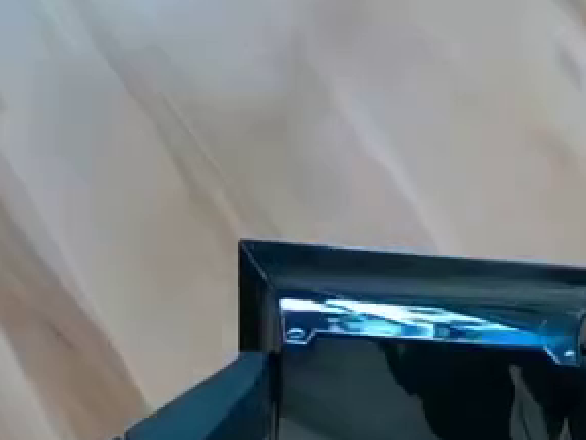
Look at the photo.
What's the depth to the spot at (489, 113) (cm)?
Around 24.2 cm.
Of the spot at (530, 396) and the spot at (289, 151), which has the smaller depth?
The spot at (530, 396) is closest.
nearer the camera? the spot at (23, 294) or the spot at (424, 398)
It's the spot at (424, 398).
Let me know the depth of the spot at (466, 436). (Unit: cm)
Somewhere near 9.7 cm.
